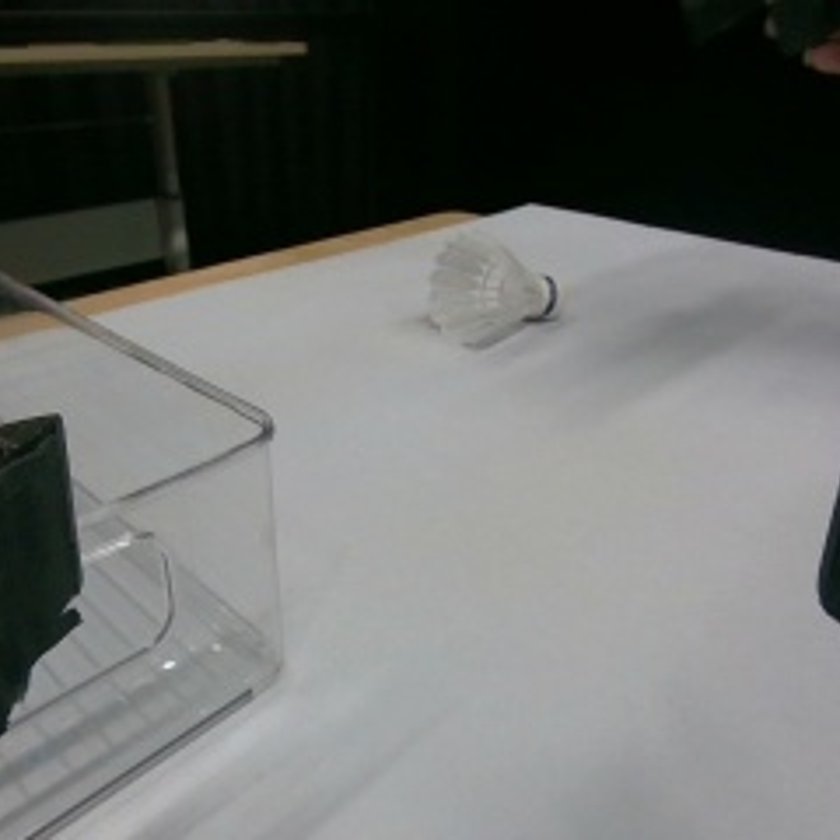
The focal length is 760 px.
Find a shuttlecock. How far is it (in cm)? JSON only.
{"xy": [495, 295], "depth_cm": 43.9}
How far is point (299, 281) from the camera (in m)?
0.533
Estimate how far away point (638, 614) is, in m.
0.236
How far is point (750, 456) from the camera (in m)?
0.322
